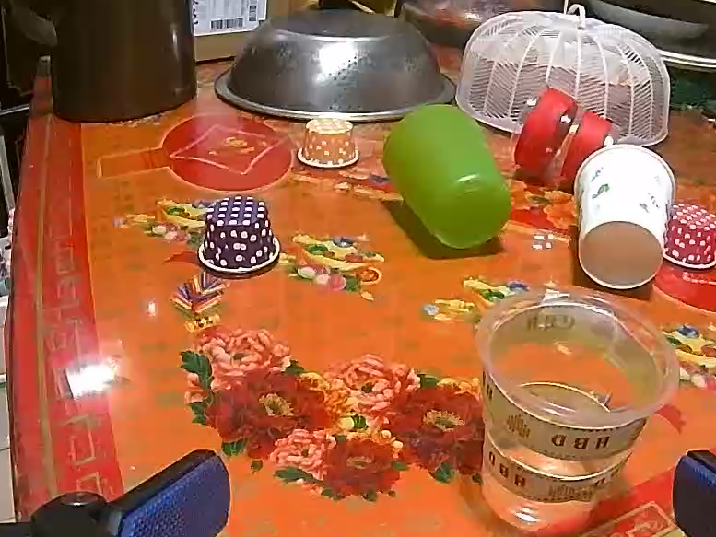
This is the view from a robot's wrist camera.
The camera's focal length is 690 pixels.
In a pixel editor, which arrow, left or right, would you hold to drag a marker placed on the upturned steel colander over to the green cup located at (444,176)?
right
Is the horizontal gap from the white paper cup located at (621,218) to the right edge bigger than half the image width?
no
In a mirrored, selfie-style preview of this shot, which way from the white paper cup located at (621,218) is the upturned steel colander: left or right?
right
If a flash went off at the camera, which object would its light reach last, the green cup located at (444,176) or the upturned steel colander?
the upturned steel colander
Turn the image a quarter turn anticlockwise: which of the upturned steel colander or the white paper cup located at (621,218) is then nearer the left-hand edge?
the upturned steel colander
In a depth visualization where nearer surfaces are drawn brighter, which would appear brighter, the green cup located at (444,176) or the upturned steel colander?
the green cup
